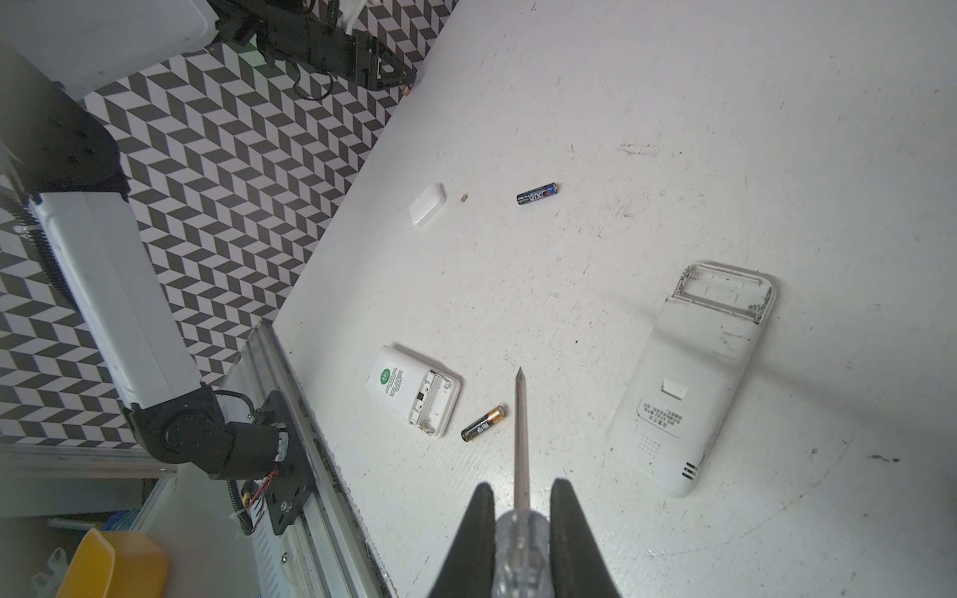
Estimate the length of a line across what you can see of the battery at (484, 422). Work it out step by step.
Actual span ≈ 4.4 cm
Edge pixels: (462, 437), (505, 409)
Span in the image = sqrt((505 - 462)^2 + (437 - 409)^2) = 51 px
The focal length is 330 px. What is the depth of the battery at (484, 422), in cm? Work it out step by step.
Distance = focal length * actual span / span in the image = 330 * 4.4 / 51 = 28.5 cm
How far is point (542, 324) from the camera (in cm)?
28.0
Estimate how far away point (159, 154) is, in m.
0.492
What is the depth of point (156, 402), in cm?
34.7
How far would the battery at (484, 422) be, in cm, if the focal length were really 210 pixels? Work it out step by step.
Distance = focal length * actual span / span in the image = 210 * 4.4 / 51 = 18.1 cm
